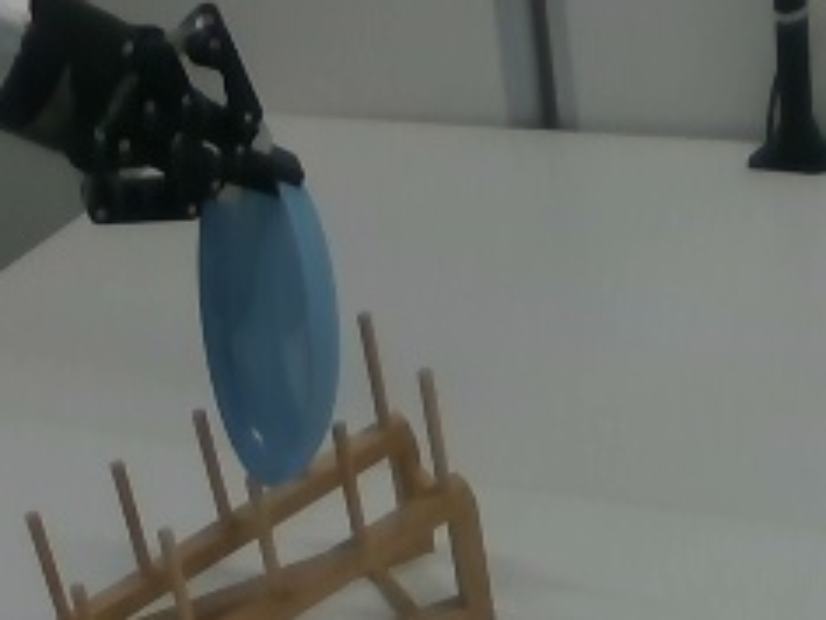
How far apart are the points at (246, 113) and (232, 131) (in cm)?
1.3
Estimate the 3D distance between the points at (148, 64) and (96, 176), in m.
0.074
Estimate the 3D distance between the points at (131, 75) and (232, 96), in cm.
5.4
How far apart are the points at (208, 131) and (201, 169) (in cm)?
2.7
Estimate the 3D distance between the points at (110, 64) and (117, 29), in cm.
2.2
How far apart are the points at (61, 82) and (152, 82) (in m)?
0.058
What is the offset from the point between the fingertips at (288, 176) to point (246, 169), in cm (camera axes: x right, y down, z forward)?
-2.1, 0.0, -1.9
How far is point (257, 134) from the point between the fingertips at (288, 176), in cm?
3.7
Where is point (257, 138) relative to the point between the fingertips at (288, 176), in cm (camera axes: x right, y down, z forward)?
-1.3, -1.4, -3.2
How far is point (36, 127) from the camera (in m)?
1.038
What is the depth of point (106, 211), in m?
1.112
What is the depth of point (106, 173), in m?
1.107
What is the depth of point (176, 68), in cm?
106.6
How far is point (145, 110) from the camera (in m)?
1.066
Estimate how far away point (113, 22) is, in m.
1.047
